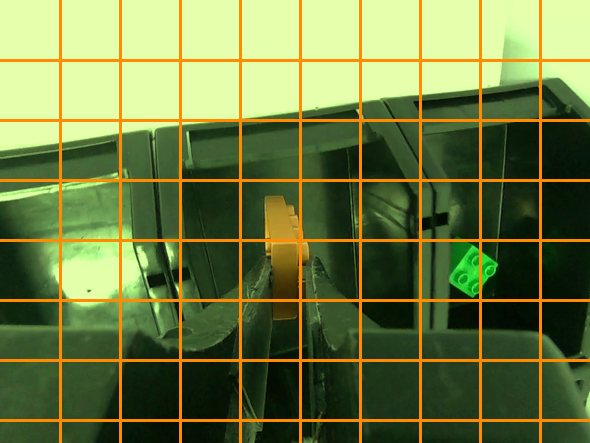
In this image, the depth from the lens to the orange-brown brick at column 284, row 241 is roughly 13.5 centimeters.
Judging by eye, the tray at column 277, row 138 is 18.2 centimeters from the camera.
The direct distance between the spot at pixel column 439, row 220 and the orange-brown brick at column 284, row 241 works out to 8.2 centimeters.
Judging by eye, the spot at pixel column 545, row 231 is 24.2 centimeters from the camera.
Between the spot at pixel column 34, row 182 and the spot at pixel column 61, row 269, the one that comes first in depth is the spot at pixel column 34, row 182.
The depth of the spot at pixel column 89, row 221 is 20.4 centimeters.
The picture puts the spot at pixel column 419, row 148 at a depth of 18.0 centimeters.
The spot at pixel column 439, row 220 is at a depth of 17.3 centimeters.
